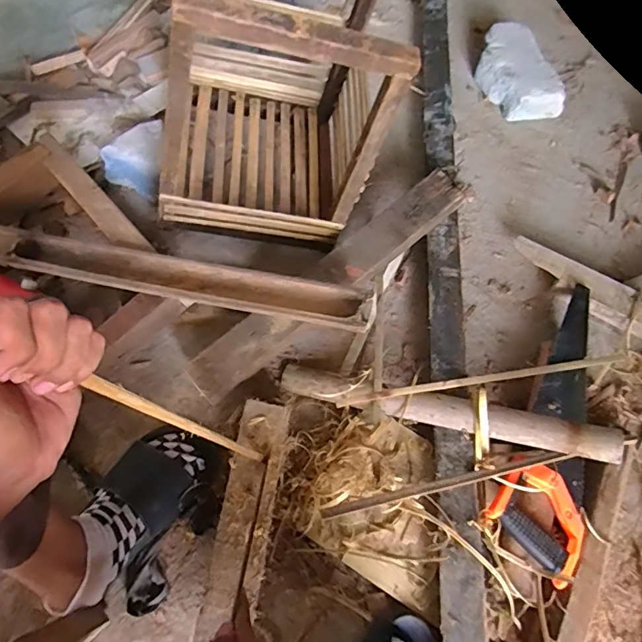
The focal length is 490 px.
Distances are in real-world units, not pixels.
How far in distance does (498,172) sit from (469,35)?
37.3 centimetres

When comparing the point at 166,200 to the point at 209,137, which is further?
the point at 209,137

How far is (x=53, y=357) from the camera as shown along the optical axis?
10.90 inches

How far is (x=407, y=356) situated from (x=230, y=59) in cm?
58.7

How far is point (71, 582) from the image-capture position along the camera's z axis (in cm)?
55.0

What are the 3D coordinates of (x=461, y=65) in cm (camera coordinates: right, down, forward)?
(29.7, -54.1, 103.4)

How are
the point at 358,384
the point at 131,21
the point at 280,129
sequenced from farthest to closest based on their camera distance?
the point at 131,21 > the point at 280,129 > the point at 358,384

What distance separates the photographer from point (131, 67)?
98.3 cm

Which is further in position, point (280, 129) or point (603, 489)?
point (280, 129)

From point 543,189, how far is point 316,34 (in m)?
0.601

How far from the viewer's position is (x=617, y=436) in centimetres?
62.5

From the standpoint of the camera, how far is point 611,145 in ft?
3.191

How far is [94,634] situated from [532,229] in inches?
36.40

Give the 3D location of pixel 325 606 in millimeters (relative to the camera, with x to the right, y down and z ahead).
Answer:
(7, 383, 656)

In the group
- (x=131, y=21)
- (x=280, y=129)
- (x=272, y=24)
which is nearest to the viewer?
(x=272, y=24)

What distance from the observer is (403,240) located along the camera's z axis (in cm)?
76.6

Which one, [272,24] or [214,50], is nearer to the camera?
[272,24]

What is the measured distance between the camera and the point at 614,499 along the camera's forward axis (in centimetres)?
66.9

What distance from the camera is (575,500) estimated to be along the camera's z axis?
0.663m

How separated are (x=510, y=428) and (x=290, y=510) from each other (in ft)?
1.045

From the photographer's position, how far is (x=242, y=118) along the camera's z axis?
2.932 feet

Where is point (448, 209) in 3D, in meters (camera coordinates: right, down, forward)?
(0.206, -0.181, 0.789)

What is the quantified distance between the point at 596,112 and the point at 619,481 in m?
0.741
